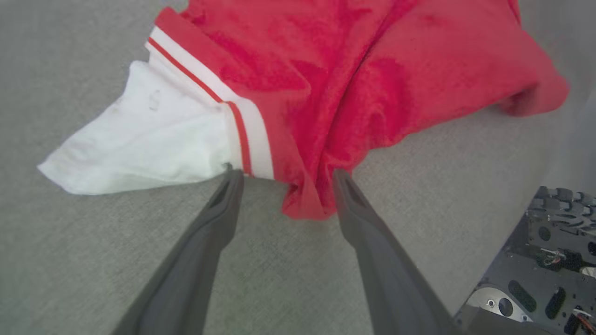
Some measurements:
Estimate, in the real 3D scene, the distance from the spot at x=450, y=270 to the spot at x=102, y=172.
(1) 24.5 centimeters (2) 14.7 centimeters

1

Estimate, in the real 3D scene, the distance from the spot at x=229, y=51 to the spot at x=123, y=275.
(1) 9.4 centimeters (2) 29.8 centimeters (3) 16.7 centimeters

3

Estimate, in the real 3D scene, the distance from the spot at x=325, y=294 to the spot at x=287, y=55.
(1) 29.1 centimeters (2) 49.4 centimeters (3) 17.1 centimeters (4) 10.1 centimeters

3

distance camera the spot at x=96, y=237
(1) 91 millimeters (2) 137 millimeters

2

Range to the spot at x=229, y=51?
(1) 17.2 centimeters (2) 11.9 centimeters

1

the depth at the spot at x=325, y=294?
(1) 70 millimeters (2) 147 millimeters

2

